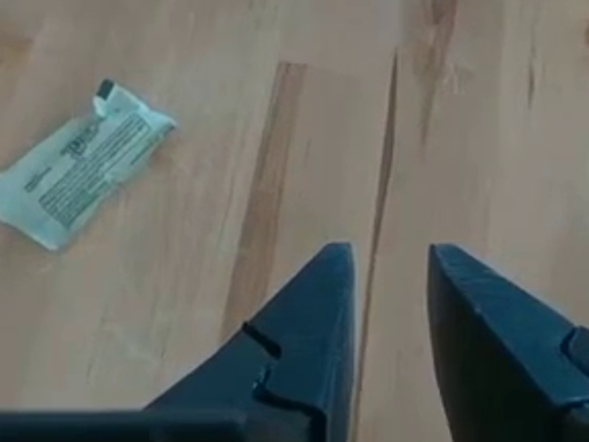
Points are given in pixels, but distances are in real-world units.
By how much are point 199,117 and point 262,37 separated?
0.138 feet

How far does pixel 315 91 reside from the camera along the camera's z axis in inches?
9.61

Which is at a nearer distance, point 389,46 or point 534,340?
point 534,340

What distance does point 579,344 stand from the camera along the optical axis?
0.072m

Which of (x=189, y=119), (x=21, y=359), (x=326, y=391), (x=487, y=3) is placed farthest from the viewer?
(x=487, y=3)

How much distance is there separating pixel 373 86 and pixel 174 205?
0.086 meters

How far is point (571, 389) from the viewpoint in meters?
0.063

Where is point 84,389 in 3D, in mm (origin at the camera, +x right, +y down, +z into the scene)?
(-60, 48, 200)

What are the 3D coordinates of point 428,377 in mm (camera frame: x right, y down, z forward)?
(42, 48, 210)

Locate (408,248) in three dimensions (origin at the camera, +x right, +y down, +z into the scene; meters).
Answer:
(0.039, 0.009, 0.225)

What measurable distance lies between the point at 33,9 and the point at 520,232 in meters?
0.194

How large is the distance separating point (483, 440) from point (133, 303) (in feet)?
0.479

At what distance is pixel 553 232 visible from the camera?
0.761 ft

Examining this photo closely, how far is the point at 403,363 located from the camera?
8.29 inches

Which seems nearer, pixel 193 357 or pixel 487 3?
pixel 193 357

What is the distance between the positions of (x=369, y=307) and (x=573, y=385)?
15.2cm

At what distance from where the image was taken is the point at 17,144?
0.740ft

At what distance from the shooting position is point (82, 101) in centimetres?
23.4

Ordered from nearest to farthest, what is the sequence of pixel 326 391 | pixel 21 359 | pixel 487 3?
pixel 326 391
pixel 21 359
pixel 487 3

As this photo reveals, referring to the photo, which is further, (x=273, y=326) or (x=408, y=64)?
(x=408, y=64)

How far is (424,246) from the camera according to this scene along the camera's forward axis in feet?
0.740

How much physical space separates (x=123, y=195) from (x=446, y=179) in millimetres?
111

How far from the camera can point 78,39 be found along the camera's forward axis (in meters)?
0.243
